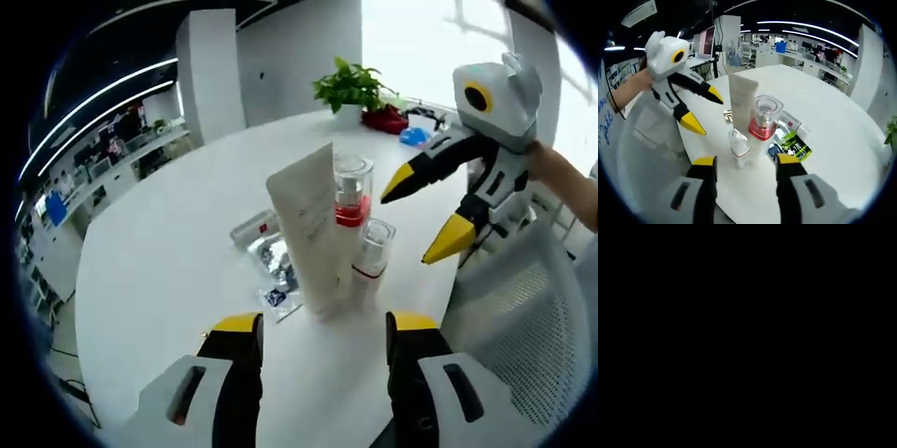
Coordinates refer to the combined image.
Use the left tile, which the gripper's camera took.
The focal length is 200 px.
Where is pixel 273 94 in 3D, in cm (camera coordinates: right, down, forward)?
(-66.5, -199.5, 236.4)

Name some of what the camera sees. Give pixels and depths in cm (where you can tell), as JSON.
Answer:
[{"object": "potted plant", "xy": [355, 84], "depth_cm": 73.1}, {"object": "round white table", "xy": [158, 271], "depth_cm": 27.2}, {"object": "cream tube", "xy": [313, 233], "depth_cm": 12.3}, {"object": "red collar", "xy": [352, 216], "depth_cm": 15.8}, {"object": "mesh chair", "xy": [523, 317]}, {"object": "small clear-capped bottle", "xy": [371, 266]}]

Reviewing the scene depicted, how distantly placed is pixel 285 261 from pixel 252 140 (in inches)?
29.00

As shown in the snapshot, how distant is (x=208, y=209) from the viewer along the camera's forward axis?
0.402m

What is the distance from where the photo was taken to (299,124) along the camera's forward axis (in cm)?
98.7

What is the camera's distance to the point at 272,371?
6.72 inches

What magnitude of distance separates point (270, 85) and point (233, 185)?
2.728 metres

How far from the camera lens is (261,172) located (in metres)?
0.525

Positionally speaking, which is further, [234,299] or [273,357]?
[234,299]

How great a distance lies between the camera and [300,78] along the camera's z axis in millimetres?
2021

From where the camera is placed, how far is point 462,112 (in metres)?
0.122

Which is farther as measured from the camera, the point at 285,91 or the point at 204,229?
the point at 285,91

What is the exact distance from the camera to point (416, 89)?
1.482 meters

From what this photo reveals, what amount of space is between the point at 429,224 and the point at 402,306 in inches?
7.31

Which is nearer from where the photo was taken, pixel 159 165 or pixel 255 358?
pixel 255 358

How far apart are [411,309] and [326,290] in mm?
128

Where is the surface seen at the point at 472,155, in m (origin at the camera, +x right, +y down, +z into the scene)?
(0.149, -0.071, 0.138)

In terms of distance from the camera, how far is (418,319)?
8.5cm
